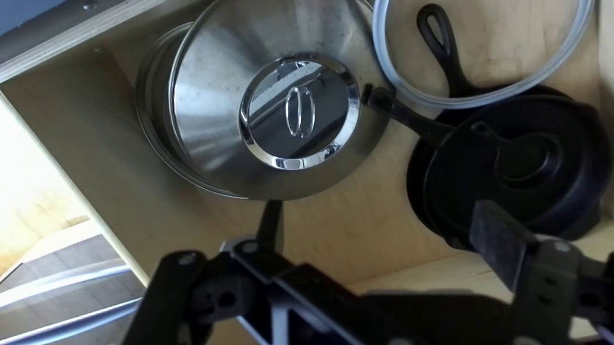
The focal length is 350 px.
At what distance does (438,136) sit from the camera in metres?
0.274

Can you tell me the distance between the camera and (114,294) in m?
0.780

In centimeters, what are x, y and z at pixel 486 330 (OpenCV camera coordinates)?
(4.2, 3.7, 8.3)

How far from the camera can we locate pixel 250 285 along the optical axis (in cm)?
10.9

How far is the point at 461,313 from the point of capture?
0.089 m

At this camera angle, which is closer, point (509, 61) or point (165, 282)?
point (165, 282)

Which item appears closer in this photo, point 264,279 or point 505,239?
point 264,279

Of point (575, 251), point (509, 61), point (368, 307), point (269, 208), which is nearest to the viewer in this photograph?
point (368, 307)

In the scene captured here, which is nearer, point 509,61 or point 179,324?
point 179,324

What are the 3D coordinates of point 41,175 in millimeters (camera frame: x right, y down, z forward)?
(-801, 4, 1053)

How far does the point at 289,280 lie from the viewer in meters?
0.091

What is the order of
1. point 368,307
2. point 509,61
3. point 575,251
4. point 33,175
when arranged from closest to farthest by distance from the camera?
1. point 368,307
2. point 575,251
3. point 509,61
4. point 33,175

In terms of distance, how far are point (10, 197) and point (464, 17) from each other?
1.339m

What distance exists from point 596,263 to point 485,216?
4.0cm

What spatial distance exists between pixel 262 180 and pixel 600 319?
0.216m

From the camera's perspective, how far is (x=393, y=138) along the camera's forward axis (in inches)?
12.30

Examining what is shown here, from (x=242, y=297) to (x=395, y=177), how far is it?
24.1 cm

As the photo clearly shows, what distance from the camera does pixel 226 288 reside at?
4.43 inches

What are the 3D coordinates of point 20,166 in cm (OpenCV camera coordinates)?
(-85.5, -2.3, 104.2)

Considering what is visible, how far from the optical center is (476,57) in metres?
0.287

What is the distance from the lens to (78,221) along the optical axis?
112.0 cm

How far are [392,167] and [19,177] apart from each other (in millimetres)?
1198
